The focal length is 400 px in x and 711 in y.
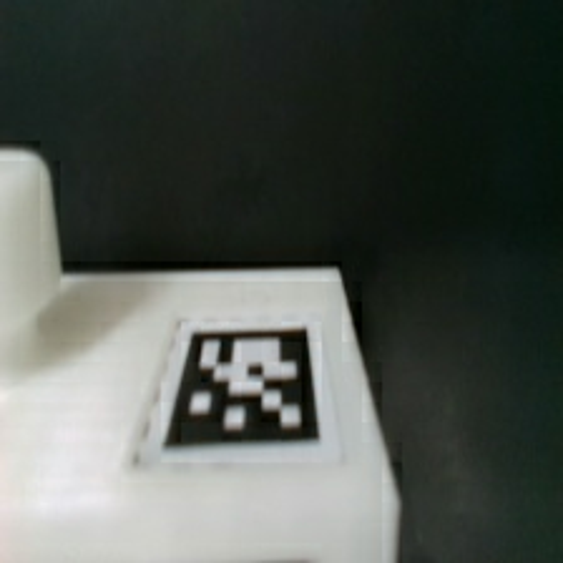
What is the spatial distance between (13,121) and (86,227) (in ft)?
0.06

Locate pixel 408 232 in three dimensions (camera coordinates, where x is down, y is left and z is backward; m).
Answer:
(-0.006, -0.028, -0.089)

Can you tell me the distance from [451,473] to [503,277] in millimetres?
30

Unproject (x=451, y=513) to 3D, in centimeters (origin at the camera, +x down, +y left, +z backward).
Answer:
(3.4, -4.2, -10.2)

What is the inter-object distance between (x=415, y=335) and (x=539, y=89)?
0.127 ft

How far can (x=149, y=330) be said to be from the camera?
0.234 feet

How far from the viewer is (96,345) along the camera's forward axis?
68mm

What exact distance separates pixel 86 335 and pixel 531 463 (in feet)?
0.34

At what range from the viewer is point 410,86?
0.274 feet

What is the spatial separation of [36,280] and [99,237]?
0.075 ft

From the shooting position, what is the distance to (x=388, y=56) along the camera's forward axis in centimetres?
8.2

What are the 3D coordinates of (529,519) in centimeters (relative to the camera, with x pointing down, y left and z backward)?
(3.5, -6.3, -10.3)

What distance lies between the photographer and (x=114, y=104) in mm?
84

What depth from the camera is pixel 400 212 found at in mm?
88

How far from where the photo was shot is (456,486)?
101 millimetres

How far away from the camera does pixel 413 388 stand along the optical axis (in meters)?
0.10

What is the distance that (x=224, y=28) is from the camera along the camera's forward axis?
0.08 metres

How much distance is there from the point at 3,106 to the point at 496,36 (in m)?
0.10
